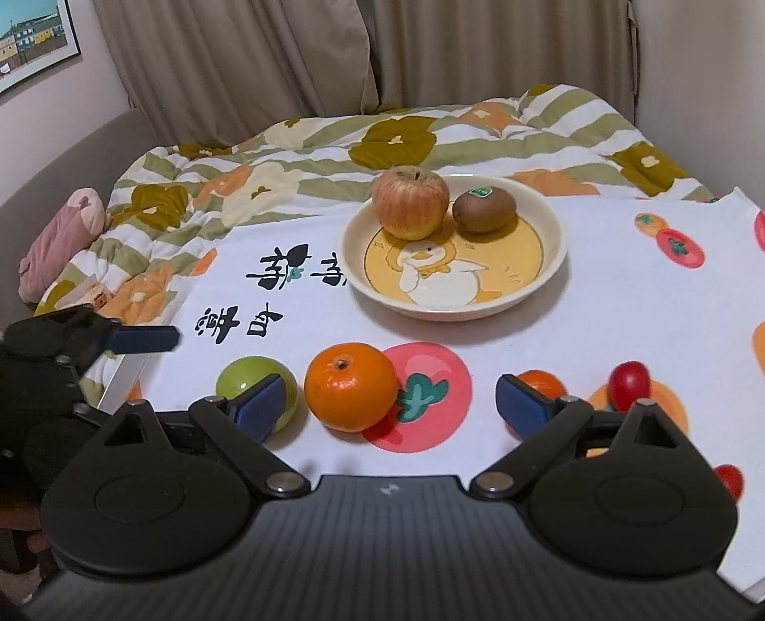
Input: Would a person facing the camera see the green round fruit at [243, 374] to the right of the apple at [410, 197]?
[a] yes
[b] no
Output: a
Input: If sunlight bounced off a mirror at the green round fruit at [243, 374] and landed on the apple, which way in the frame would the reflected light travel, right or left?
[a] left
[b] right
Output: b
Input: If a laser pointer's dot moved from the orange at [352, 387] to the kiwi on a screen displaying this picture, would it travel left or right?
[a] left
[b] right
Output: b
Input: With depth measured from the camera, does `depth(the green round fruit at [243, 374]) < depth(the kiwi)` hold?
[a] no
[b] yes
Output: b
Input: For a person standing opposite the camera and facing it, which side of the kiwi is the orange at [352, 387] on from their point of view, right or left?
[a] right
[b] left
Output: a
